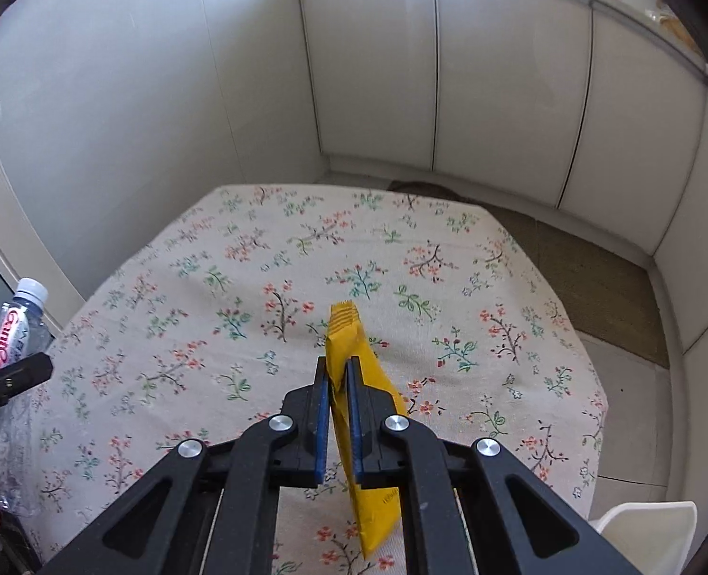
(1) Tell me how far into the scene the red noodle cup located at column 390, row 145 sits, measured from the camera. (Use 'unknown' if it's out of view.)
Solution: unknown
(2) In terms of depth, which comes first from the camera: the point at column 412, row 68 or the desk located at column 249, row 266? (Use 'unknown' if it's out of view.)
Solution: That would be the desk located at column 249, row 266.
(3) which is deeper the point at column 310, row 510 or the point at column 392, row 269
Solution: The point at column 392, row 269.
